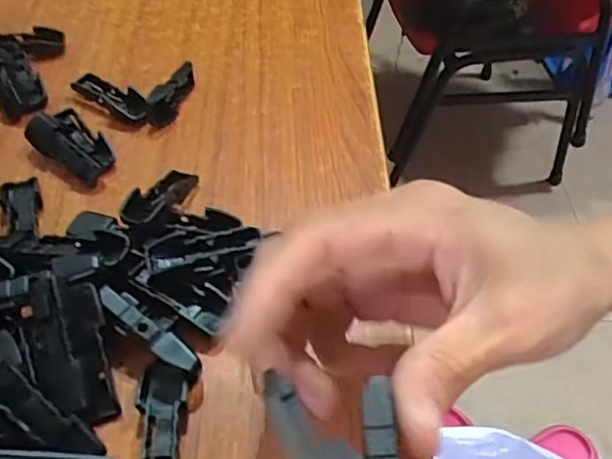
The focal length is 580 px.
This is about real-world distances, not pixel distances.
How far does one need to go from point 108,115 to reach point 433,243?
0.231 m

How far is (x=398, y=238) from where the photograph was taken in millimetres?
171

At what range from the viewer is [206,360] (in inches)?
9.45

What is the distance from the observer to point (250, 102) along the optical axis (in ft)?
1.138

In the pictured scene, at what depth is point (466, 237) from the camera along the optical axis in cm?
17.2

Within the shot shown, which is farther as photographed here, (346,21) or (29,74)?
(346,21)

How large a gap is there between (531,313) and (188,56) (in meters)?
0.285

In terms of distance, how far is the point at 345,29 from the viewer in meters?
0.401

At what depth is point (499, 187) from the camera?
1118 mm

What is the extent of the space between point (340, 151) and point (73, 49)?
192 millimetres

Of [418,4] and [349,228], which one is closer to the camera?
[349,228]

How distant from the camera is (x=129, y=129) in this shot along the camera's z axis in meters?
0.328

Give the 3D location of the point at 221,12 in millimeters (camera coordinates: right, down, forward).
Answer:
(-59, -153, 412)

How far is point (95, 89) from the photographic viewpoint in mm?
342

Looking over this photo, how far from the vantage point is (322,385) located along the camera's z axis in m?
0.187

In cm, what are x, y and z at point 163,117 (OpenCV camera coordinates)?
(-8.0, -6.3, 33.0)

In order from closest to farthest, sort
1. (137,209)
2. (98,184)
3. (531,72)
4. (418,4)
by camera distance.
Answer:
1. (137,209)
2. (98,184)
3. (418,4)
4. (531,72)

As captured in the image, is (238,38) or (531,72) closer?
(238,38)

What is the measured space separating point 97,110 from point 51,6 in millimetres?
129

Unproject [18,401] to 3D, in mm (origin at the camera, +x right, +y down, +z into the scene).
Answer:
(-103, 62, 210)

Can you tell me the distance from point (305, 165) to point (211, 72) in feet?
0.334

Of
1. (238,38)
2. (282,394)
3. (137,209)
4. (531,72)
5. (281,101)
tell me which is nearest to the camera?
(282,394)

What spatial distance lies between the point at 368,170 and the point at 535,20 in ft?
2.386
